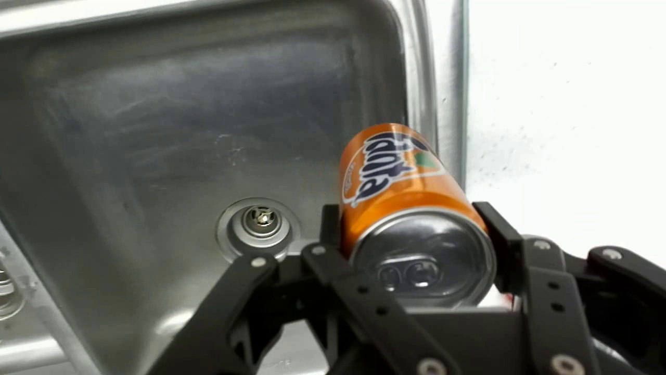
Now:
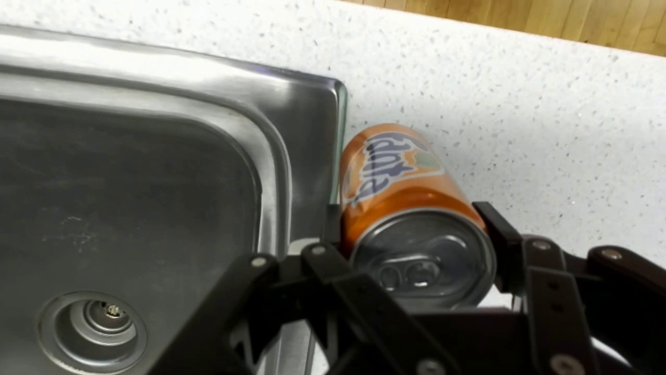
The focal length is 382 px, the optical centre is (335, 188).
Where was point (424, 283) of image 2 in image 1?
moved
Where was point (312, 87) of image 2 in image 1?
out of view
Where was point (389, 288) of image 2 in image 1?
moved
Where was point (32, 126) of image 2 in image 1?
[177, 60]
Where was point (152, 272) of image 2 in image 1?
[293, 170]
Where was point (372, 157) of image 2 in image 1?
moved
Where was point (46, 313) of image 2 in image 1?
[218, 225]
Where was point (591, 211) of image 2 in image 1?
out of view
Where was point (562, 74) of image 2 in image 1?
out of view
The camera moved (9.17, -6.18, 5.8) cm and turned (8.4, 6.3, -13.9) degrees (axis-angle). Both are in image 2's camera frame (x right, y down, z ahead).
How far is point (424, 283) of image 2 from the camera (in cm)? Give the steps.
Match in image 1: it moved, so can't triangulate
Estimated depth ~ 13.9 cm
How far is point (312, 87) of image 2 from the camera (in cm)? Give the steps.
Match in image 1: out of view, so can't triangulate
Estimated depth ~ 22.6 cm
